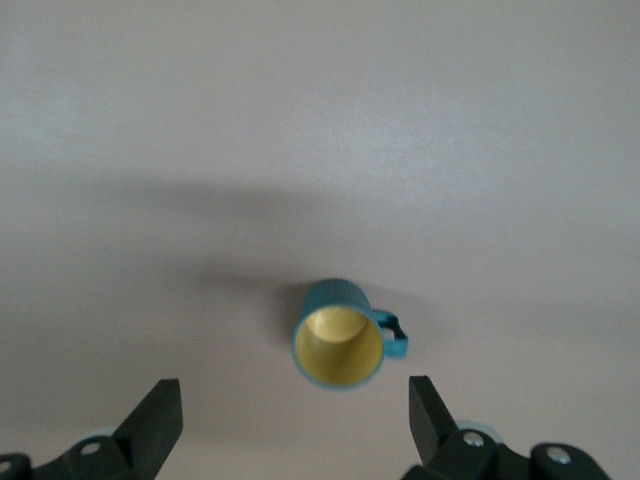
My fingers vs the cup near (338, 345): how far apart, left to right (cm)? Right 3.1 cm
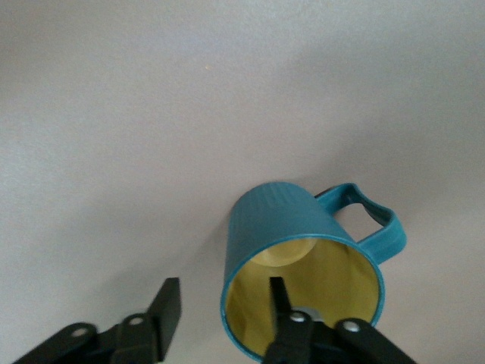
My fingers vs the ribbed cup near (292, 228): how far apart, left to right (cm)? Right 3.5 cm
